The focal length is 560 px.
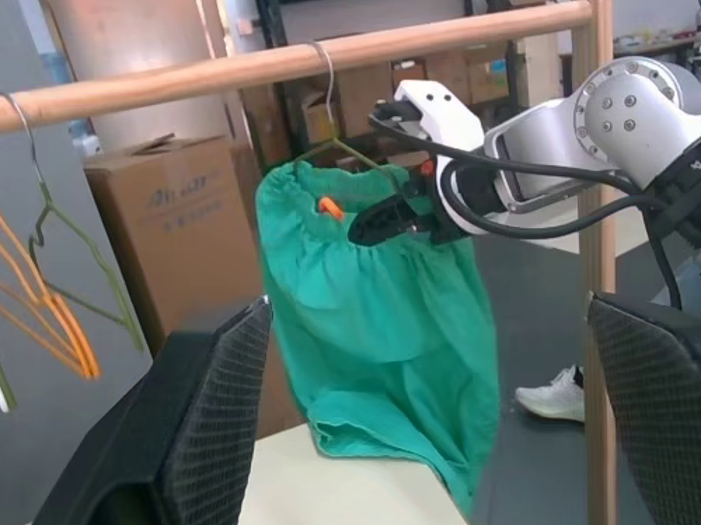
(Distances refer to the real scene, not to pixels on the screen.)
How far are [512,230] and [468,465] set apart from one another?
260mm

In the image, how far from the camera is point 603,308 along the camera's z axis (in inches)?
3.90

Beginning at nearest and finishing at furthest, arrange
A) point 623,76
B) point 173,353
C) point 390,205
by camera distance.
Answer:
point 173,353
point 623,76
point 390,205

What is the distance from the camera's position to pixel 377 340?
483 millimetres

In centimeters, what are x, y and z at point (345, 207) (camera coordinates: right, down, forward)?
(-0.4, -4.8, 48.9)

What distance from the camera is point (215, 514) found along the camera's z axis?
0.073 meters

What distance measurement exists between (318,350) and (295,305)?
0.053m

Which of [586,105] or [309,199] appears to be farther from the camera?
[309,199]

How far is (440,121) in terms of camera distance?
0.356m

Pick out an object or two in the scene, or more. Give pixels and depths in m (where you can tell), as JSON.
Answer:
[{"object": "wire hanger", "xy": [331, 77]}, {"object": "wooden rail", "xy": [219, 65], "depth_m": 0.488}, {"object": "shorts", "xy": [373, 318], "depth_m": 0.480}]

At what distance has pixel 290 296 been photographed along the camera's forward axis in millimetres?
483

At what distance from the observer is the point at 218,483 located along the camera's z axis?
75 millimetres

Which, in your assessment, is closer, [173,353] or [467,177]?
[173,353]

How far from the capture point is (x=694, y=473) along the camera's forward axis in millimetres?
70

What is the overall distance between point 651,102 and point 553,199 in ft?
0.255

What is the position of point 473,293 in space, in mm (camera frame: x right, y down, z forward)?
(103, 26, 459)

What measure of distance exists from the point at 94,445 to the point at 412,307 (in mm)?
416

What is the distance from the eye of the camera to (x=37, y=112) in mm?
447
